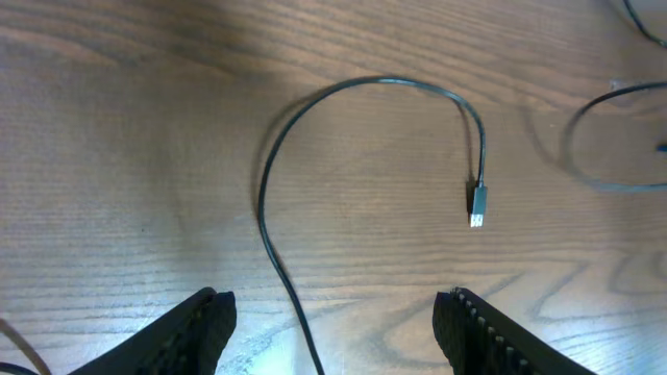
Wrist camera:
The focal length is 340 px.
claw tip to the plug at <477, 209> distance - 10.6 inches
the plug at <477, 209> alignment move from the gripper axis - 5.4 inches to the right, 3.6 inches down
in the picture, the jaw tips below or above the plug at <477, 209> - below
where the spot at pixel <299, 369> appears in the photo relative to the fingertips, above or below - below
